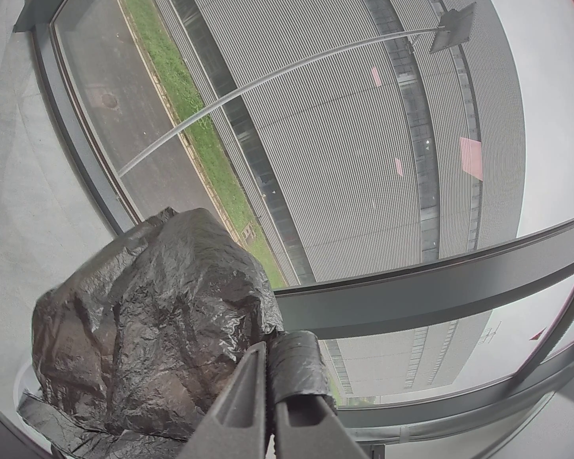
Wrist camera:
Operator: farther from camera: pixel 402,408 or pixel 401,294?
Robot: pixel 402,408
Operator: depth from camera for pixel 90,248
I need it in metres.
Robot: 0.487 m
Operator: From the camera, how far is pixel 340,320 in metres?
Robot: 0.536 m
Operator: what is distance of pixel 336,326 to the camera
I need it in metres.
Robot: 0.526 m
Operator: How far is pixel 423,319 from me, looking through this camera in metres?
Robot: 0.466 m
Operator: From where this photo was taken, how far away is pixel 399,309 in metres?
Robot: 0.501 m
